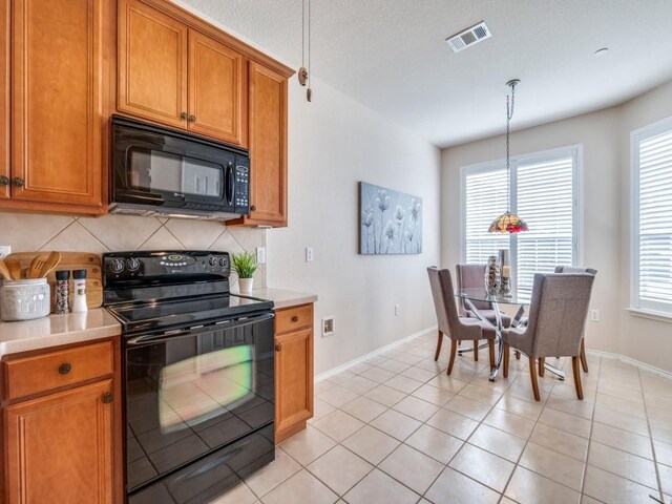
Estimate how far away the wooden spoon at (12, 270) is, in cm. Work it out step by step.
Edges: (14, 259), (14, 280)
True size parallel to the image plane ~ 9.1 cm
Size in the image = 280 - 259 = 21 px
Focal length ~ 310 px
Depth = focal length * true size / size in the image = 310 * 9.1 / 21 = 134.3 cm
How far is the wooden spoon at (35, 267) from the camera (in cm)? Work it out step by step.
Edges: (38, 255), (37, 278)
True size parallel to the image plane ~ 10.4 cm
Size in the image = sqrt((38 - 37)**2 + (278 - 255)**2) = 23 px
Depth = focal length * true size / size in the image = 310 * 10.4 / 23 = 140.2 cm
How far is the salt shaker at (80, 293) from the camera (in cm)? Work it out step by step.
Edges: (79, 269), (79, 312)
True size parallel to the image plane ~ 20.5 cm
Size in the image = 312 - 269 = 43 px
Depth = focal length * true size / size in the image = 310 * 20.5 / 43 = 147.8 cm
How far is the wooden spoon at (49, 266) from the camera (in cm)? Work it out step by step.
Edges: (59, 252), (42, 277)
True size parallel to the image plane ~ 14.0 cm
Size in the image = sqrt((59 - 42)**2 + (277 - 252)**2) = 30 px
Depth = focal length * true size / size in the image = 310 * 14.0 / 30 = 144.7 cm
